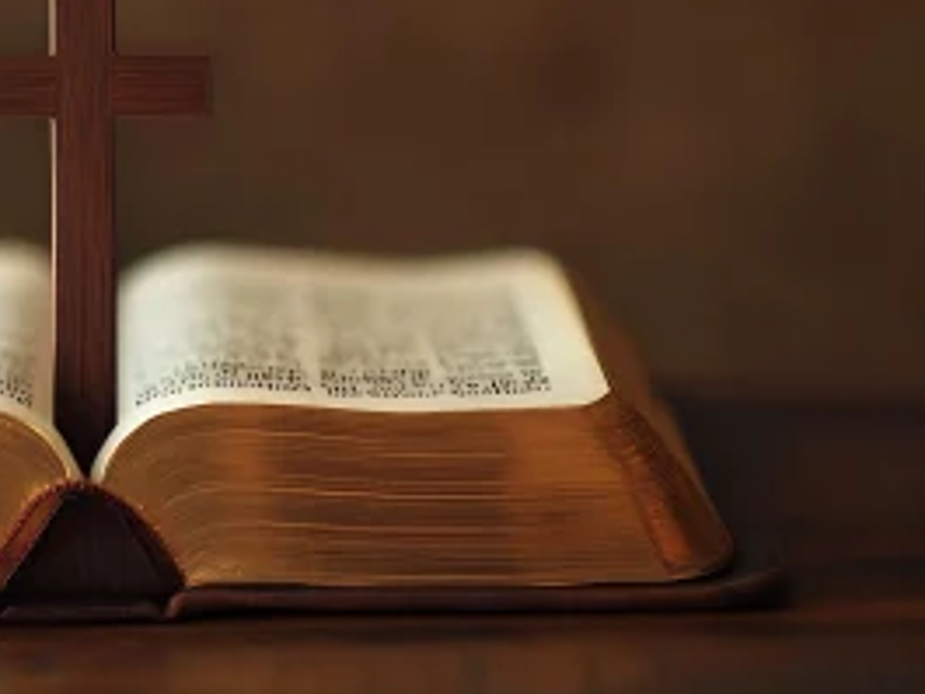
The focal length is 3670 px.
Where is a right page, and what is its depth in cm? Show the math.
Location: (350, 333)
Edge pixels: (123, 333), (588, 336)
Span in the image = sqrt((588 - 123)**2 + (336 - 333)**2) = 465 px
Actual span ~ 11.7 cm
Distance from the camera = focal length * actual span / span in the image = 3670 * 11.7 / 465 = 92.3 cm
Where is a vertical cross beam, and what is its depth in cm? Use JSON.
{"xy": [82, 169], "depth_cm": 87.3}
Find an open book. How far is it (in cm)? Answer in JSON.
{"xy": [193, 444], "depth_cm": 85.3}
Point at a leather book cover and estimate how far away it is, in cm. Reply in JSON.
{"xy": [75, 577], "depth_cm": 86.3}
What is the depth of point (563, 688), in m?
0.818
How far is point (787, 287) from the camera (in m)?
1.215
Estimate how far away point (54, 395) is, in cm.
88.2
